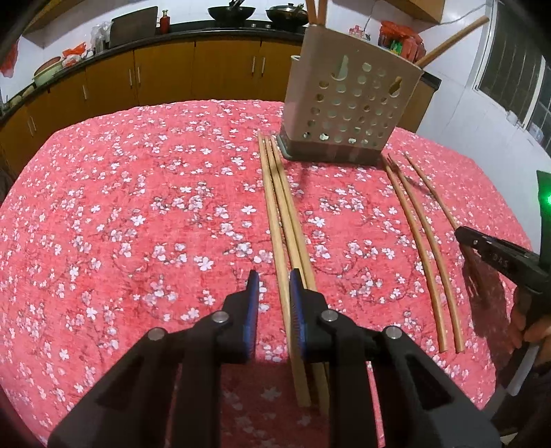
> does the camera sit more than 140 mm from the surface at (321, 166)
yes
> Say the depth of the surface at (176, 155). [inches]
7.9 in
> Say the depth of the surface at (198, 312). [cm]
11.3 cm
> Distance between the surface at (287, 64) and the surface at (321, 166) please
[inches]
47.2 in
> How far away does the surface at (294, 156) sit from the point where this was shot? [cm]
21.8 cm
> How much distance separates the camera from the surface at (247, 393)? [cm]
8.8 cm
